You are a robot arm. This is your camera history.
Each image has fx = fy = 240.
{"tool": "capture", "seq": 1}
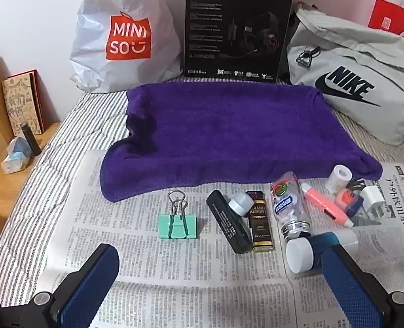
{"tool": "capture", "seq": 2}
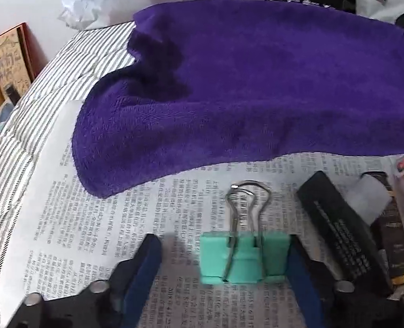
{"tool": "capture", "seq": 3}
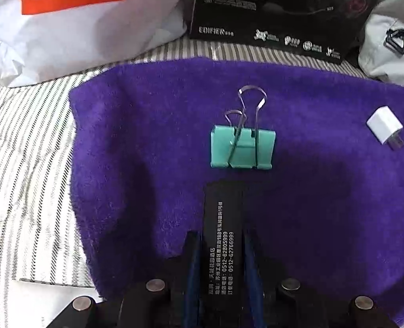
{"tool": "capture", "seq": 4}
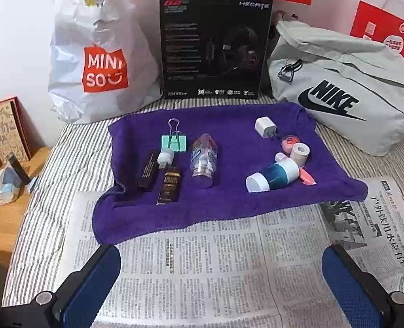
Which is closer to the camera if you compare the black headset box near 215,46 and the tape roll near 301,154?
the tape roll
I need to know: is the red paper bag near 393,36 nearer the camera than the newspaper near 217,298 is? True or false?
false
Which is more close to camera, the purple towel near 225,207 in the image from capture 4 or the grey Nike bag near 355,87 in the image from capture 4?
the purple towel
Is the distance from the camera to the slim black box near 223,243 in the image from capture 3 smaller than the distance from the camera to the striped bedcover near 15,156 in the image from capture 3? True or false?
true
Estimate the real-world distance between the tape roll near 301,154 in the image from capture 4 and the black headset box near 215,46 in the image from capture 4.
approx. 26.5 centimetres
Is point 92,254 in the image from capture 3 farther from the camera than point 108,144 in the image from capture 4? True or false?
false
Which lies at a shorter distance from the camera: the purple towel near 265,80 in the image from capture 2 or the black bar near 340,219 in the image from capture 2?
the black bar
